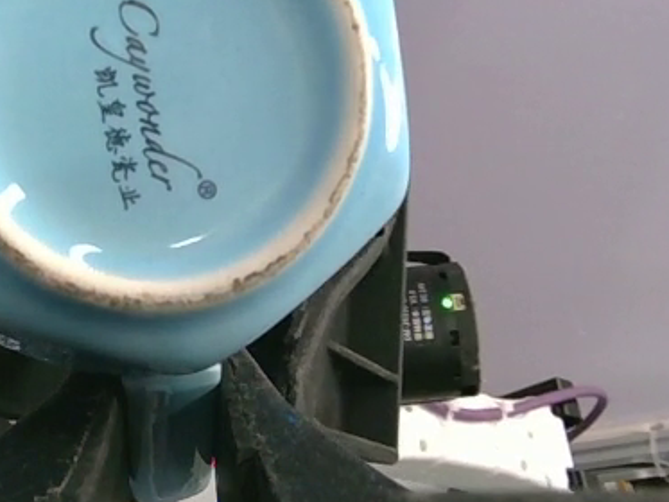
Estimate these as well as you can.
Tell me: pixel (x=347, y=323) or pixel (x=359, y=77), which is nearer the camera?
From the camera's viewpoint, the closer of pixel (x=347, y=323) and pixel (x=359, y=77) is pixel (x=359, y=77).
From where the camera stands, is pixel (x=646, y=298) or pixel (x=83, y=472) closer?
Between pixel (x=646, y=298) and pixel (x=83, y=472), the one more in the foreground is pixel (x=83, y=472).
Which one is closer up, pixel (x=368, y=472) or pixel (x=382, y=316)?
Of pixel (x=368, y=472) and pixel (x=382, y=316), the camera is closer to pixel (x=368, y=472).
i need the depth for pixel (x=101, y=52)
Pixel (x=101, y=52) is at a depth of 7.3 cm.
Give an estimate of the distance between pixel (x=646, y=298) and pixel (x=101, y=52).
distance from pixel (x=646, y=298) to pixel (x=101, y=52) is roughly 79.2 cm
